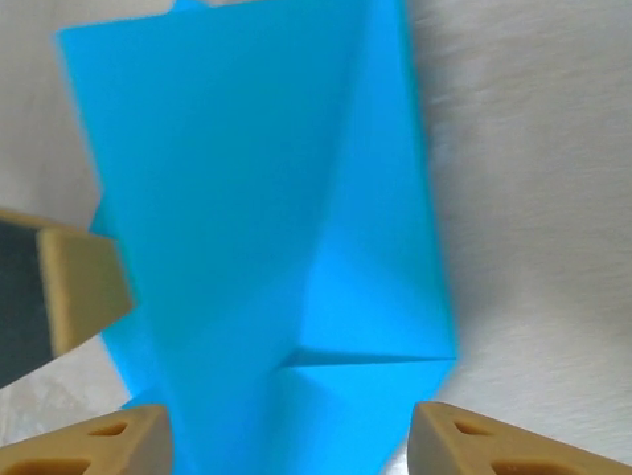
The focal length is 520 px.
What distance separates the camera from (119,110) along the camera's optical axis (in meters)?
0.11

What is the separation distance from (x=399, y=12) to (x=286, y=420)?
0.378ft

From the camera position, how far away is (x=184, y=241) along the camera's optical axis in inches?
4.92

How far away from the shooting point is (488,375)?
0.13 meters

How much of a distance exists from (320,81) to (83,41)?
5.8 centimetres

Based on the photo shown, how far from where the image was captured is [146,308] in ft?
0.41

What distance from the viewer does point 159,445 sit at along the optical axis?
0.09 meters

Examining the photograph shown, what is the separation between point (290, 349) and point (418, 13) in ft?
0.32

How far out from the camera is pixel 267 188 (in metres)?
0.13

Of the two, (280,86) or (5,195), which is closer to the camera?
(280,86)

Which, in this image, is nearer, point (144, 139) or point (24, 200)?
point (144, 139)

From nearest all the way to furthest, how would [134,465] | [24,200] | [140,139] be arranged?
[134,465], [140,139], [24,200]

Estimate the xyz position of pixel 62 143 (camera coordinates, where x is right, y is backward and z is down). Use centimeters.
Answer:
(-11.0, -21.9, -4.1)

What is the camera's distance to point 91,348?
21.4 cm

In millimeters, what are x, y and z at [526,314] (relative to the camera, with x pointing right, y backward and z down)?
(50, -125, 18)

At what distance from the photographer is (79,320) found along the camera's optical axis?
0.467ft

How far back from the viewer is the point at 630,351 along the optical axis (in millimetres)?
114

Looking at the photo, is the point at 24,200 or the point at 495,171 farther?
the point at 24,200

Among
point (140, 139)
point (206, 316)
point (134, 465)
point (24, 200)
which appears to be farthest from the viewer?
point (24, 200)

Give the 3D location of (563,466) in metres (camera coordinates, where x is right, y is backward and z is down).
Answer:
(0.033, -0.072, 0.031)

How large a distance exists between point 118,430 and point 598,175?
0.11 metres

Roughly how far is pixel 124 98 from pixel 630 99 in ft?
0.35

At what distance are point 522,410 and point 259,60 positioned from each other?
105 mm
